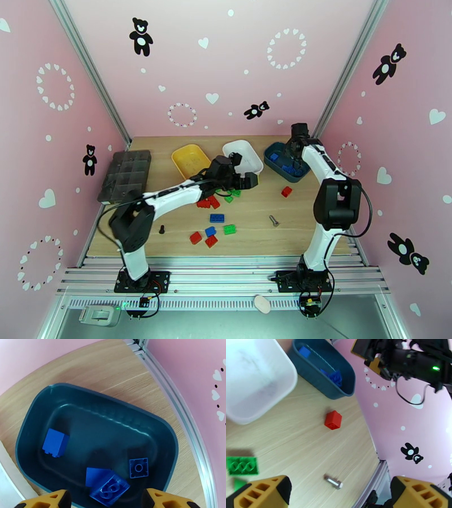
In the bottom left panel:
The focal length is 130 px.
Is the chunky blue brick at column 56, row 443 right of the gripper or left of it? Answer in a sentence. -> The chunky blue brick at column 56, row 443 is positioned to the gripper's left.
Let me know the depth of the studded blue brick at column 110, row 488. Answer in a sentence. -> The studded blue brick at column 110, row 488 has a depth from the camera of 17.8 cm.
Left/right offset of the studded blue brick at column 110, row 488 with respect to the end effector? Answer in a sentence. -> The TCP must translate sideways to align with the studded blue brick at column 110, row 488, by 0.7 cm to the right.
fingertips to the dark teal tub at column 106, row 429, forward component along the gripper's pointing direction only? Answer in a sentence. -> Ignoring sideways offset, the dark teal tub at column 106, row 429 is ahead of the fingertips along the tool axis by 15.8 cm.
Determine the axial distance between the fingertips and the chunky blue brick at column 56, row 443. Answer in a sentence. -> Looking down the gripper's axis, the fingertips are behind the chunky blue brick at column 56, row 443 by 12.0 cm.
